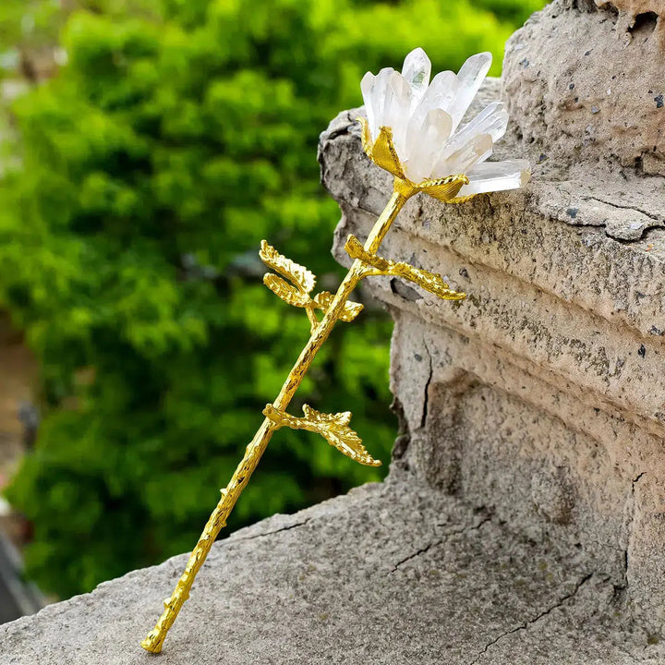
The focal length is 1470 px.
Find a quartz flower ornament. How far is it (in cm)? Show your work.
Position in the image: (437, 131)
Edge pixels: (367, 74), (513, 188)
Size in the image = sqrt((513 - 367)**2 + (188 - 74)**2) = 185 px
Physical size ~ 5.6 cm
Depth = focal length * physical size / size in the image = 1470 * 5.6 / 185 = 44.5 cm
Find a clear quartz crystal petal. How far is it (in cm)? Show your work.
Position in the image: (430, 102)
Edge pixels: (404, 158), (452, 72)
Size in the image = sqrt((452 - 404)**2 + (158 - 72)**2) = 98 px
Physical size ~ 3.0 cm
Depth = focal length * physical size / size in the image = 1470 * 3.0 / 98 = 45.0 cm
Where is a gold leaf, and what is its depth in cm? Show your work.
Position in the image: (326, 430)
Edge pixels: (267, 405), (380, 460)
Size in the image = sqrt((380 - 267)**2 + (460 - 405)**2) = 126 px
Physical size ~ 3.9 cm
Depth = focal length * physical size / size in the image = 1470 * 3.9 / 126 = 45.5 cm
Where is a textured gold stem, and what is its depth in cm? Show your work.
Position in the image: (270, 427)
Edge pixels: (148, 648), (403, 187)
Size in the image = sqrt((403 - 148)**2 + (648 - 187)**2) = 527 px
Physical size ~ 16.5 cm
Depth = focal length * physical size / size in the image = 1470 * 16.5 / 527 = 46.0 cm
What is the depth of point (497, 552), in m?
0.521
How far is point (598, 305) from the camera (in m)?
0.436
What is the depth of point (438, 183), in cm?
43.9
